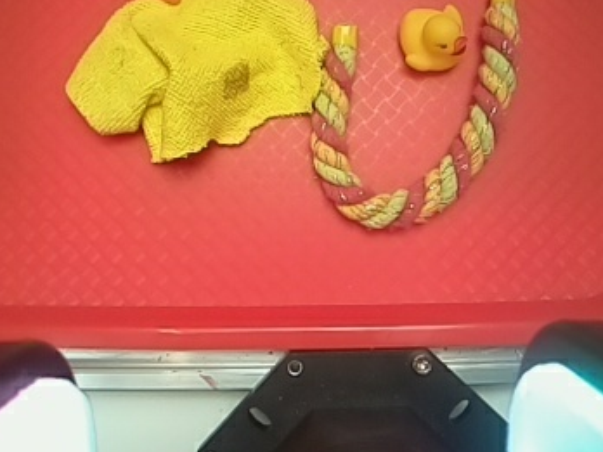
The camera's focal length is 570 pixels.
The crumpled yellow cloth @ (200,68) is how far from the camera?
262 mm.

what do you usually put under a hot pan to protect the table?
A trivet

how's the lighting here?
Bright, with blown-out gripper tips

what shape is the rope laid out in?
It's curved into a rough U shape.

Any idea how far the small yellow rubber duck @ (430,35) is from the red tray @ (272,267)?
136 mm.

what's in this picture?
A wrist-camera view of a red tray holding a yellow cloth, a multicolored twisted rope and a small rubber duck, with parts of a gripper along the bottom edge.

